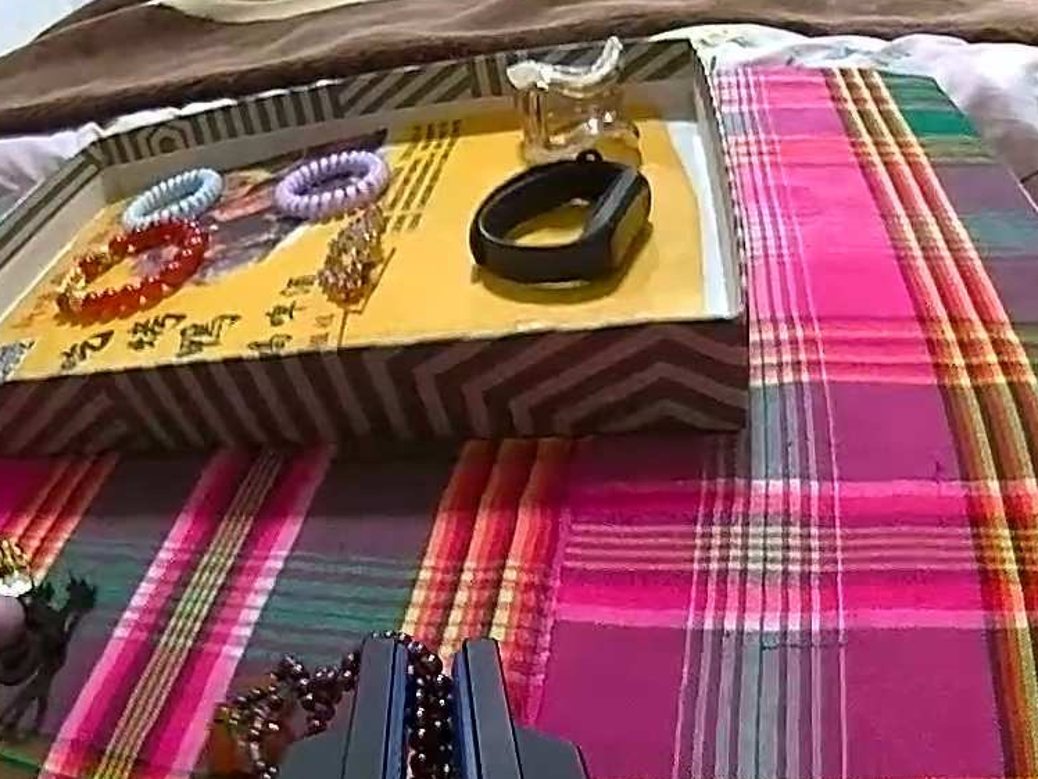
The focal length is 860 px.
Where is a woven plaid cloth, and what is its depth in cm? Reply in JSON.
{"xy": [938, 632], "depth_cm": 14.9}
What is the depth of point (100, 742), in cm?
18.1
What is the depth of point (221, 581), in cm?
21.1
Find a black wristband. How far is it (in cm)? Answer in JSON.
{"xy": [615, 193], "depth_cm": 26.7}
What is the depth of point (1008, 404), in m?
0.186
